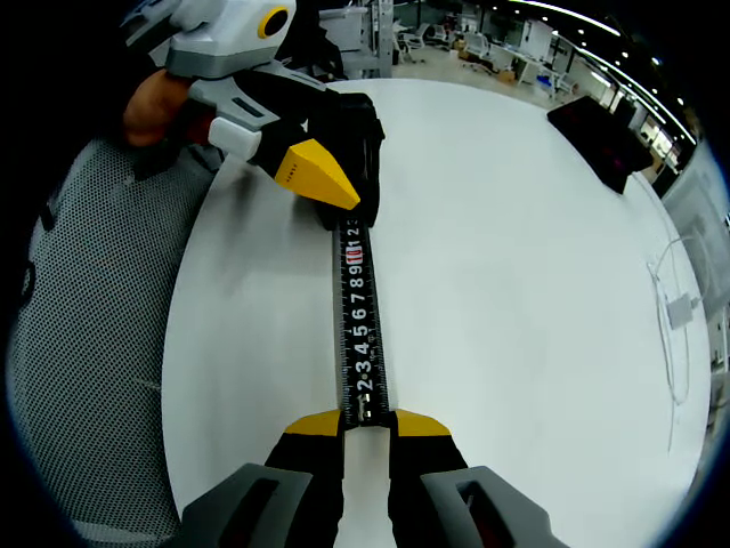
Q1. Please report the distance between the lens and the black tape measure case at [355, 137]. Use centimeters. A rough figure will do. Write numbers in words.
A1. Thirteen centimetres

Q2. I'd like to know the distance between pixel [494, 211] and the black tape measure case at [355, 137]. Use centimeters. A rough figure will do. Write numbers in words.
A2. Thirteen centimetres

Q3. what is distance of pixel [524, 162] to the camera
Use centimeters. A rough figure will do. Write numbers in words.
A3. Twenty-one centimetres

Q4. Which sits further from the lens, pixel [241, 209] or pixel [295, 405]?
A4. Pixel [241, 209]

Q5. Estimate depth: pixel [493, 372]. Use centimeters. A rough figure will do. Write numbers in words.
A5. Thirteen centimetres

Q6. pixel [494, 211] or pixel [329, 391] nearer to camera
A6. Pixel [329, 391]

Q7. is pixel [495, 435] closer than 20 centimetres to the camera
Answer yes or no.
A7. Yes

